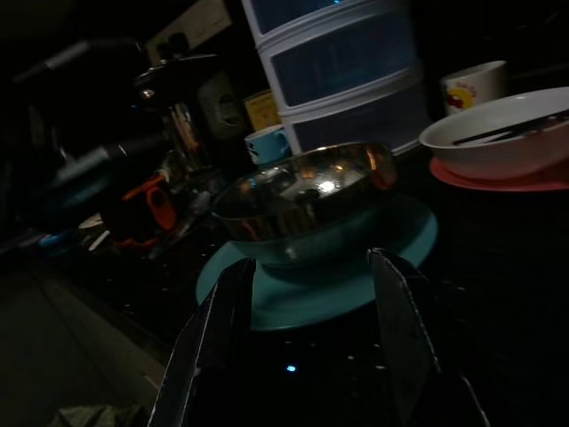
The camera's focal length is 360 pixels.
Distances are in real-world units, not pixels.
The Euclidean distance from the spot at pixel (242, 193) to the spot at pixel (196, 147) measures 41.7 cm.
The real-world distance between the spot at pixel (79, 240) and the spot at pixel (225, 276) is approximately 73.3 cm.
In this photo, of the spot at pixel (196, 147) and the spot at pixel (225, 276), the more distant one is the spot at pixel (196, 147).
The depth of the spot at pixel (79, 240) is 70.8 cm.
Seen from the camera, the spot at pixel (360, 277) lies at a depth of 25.3 cm.
